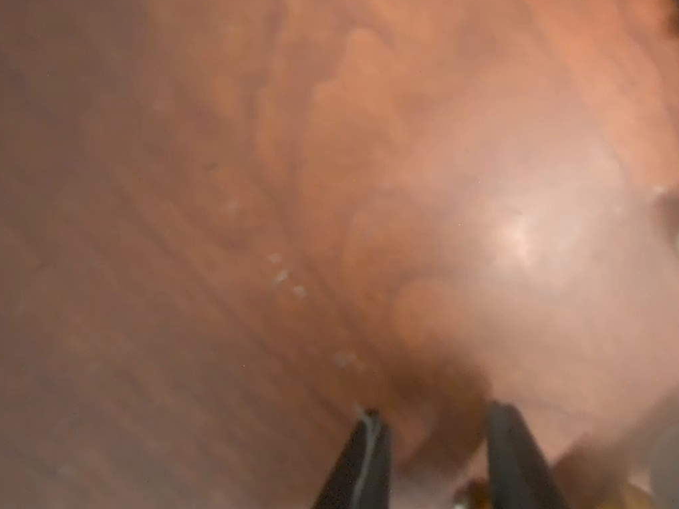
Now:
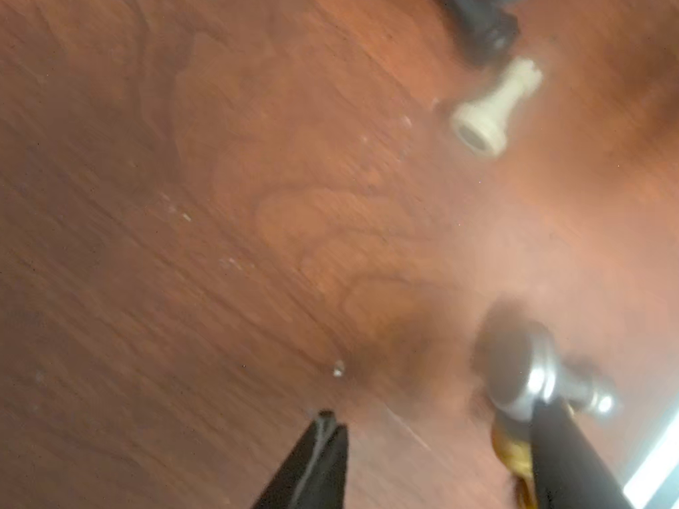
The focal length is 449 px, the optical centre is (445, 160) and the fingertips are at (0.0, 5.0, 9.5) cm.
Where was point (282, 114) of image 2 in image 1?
[454, 173]
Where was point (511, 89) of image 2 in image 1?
out of view
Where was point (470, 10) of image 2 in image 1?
out of view
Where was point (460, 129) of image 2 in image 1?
out of view
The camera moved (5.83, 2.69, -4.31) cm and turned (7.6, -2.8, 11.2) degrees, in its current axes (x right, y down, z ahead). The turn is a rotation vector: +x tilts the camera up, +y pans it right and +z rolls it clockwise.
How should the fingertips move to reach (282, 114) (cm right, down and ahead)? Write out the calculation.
Same point in image 1: (454, 173)
Lens distortion: small
With the camera's turn undone = (454, 173) rotated by (-7.6, 2.8, -11.2) degrees = (484, 229)
Parallax in x = 484 - 282 = 202 px
Pixels from centre = 484 - 445 = 39 px
Depth = (focal length * move right - pixels from centre * move ahead) / parallax = (449 * 5.83 - 39 * (-4.31)) / 202 = (2617.67 - (-168.09)) / 202 = 2785.76 / 202 = 13.8 cm
Right of the camera = (x - centre x) * depth / focal length = (282 - 445) * 13.8 / 449 = -5.0 cm
Down from the camera = (y - centre y) * depth / focal length = (114 - 160) * 13.8 / 449 = -1.4 cm
From the fingertips = (right, down, depth) - fingertips = (-5.0, -1.4, 13.8) - (0.0, 5.0, 9.5) = (-5.0, -6.4, 4.3) cm
If I closed now, would that point be between the fingertips? no
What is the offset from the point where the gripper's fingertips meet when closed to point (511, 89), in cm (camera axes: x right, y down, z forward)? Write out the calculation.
Same point in image 1: out of view, so can't triangulate
Depth by eye: about 13.6 cm
Right of the camera: about 2.0 cm
Down from the camera: about -2.0 cm
From the fingertips = (right, down, depth) - fingertips = (2.0, -2.0, 13.6) - (0.0, 5.0, 9.5) = (2.0, -7.0, 4.1) cm
If I closed now, would that point be between the fingertips? no
